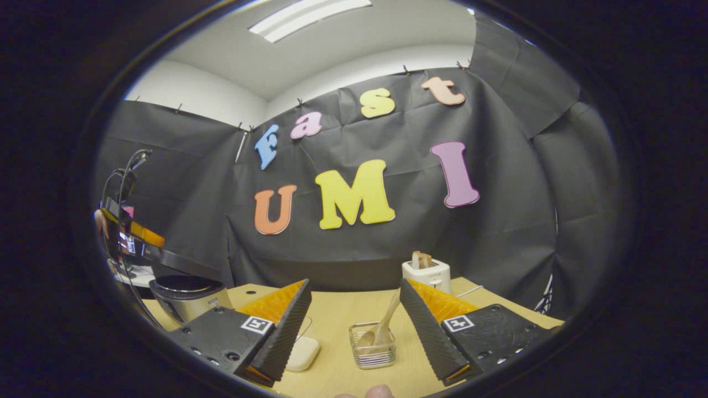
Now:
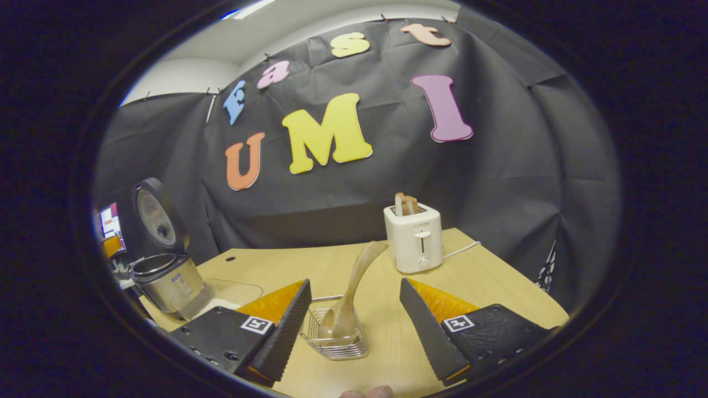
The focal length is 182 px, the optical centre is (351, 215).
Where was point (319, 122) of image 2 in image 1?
[350, 185]
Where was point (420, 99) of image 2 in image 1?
[437, 168]
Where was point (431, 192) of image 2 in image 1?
[442, 248]
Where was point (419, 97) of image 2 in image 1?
[436, 165]
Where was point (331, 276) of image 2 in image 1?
[355, 318]
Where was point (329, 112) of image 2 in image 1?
[359, 177]
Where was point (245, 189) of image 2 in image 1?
[273, 235]
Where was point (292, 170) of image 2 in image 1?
[321, 225]
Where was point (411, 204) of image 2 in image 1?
[426, 260]
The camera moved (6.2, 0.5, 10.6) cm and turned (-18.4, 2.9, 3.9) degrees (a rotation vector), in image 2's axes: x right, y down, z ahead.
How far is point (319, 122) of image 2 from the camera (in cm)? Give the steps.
Match in image 1: (350, 185)
Lens distortion: too large to triangulate
Estimated depth ≈ 64.3 cm
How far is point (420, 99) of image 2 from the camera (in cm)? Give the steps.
Match in image 1: (437, 168)
Lens distortion: too large to triangulate
Estimated depth ≈ 48.9 cm
